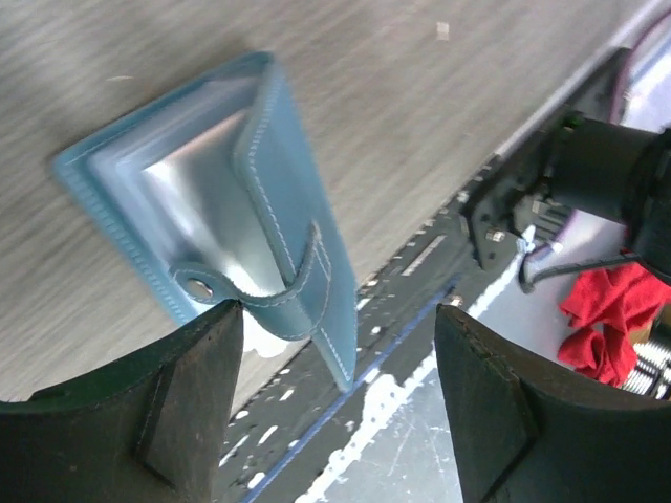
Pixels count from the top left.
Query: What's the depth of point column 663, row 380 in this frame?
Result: 272.8 cm
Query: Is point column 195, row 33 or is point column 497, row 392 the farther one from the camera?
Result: point column 195, row 33
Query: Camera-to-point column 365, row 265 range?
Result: 25.3 cm
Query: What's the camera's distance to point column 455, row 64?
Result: 23.6 cm
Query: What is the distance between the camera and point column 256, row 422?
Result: 24.8 cm
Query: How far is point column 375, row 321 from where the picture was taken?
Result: 28.1 cm
